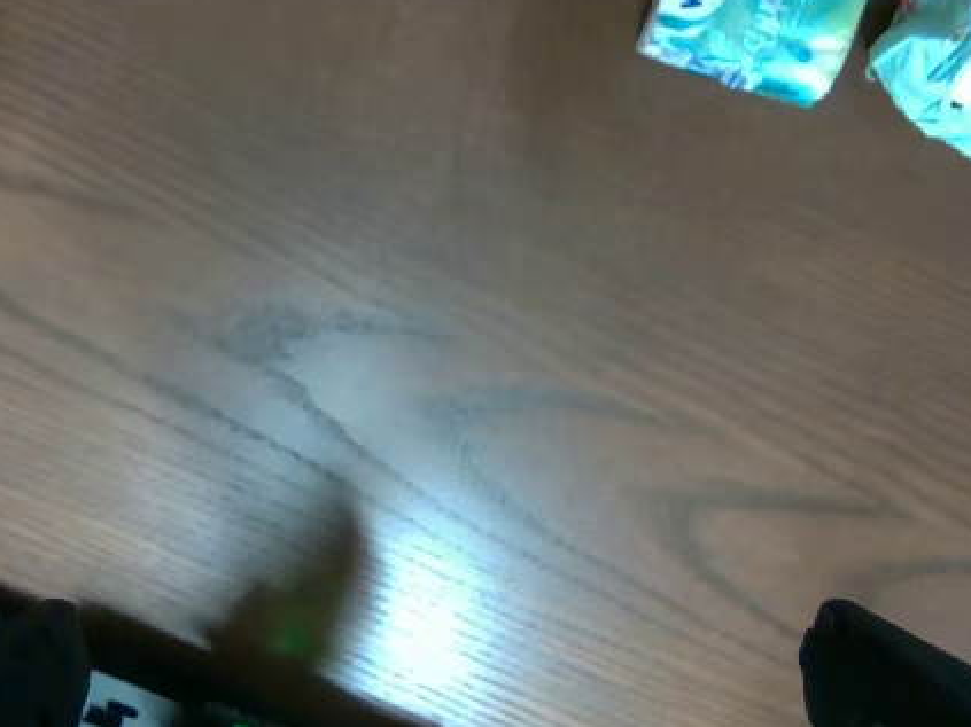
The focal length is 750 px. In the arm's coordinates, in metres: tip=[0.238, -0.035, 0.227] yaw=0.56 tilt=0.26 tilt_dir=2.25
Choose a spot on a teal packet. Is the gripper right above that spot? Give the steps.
Teal packet: at (960, 51)
Going straight down, the gripper lands at: (449, 354)
Offset right in the picture ≈ 0.176 m
Offset up in the picture ≈ 0.117 m
Picture right, in the arm's axes = (cos(yaw), sin(yaw)) = (cos(0.56), sin(0.56)) = (0.847, 0.531)
Picture up, in the arm's axes = (-sin(yaw), cos(yaw)) = (-0.531, 0.847)
Move = offset right × picture right + offset up × picture up = 0.176 × (0.847, 0.531) + 0.117 × (-0.531, 0.847) = (0.087, 0.193) m
Target = tip + move = (0.238, -0.035) + (0.087, 0.193) = (0.325, 0.158) m
Distance to move = √(0.087² + 0.193²) = 0.212 m
Lined up (within 0.02 m)? 0.212 ≥ 0.02, so no
